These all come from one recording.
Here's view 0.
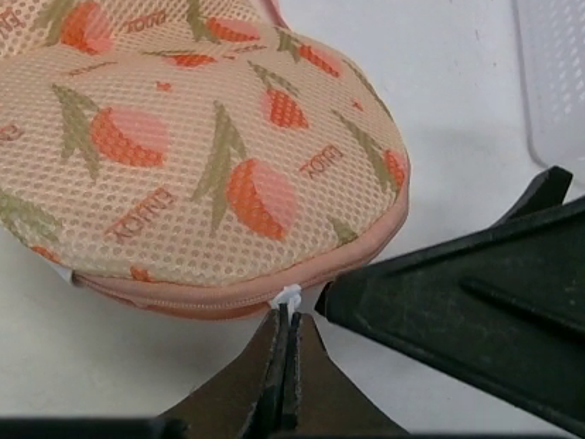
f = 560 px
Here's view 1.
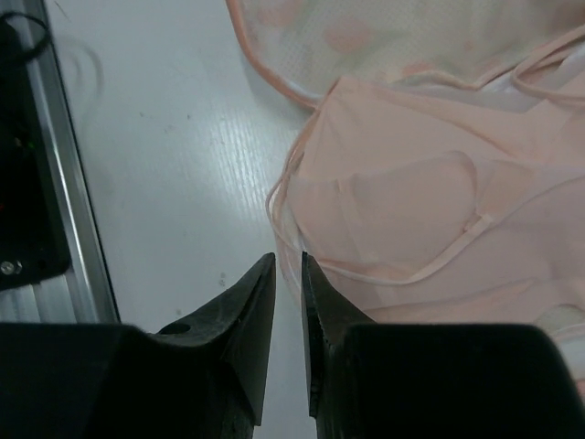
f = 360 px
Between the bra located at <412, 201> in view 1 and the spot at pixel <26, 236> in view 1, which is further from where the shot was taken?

spot at pixel <26, 236> in view 1

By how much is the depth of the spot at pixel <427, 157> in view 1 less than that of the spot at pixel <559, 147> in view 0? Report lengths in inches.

9.0

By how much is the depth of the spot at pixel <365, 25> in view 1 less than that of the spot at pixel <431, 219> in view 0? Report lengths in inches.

5.2

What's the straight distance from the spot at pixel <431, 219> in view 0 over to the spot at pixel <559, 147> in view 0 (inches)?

5.4

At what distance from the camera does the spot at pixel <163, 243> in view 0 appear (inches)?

6.3

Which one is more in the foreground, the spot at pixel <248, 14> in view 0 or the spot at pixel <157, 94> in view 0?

spot at pixel <157, 94> in view 0

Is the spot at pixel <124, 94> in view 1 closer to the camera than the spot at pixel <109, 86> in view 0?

nope

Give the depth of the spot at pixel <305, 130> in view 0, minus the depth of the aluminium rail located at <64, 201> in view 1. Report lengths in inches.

-2.7

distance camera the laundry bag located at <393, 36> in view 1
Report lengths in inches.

8.8

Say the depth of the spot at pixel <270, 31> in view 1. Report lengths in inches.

8.2

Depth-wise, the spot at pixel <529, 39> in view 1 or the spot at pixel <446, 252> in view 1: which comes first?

spot at pixel <446, 252> in view 1

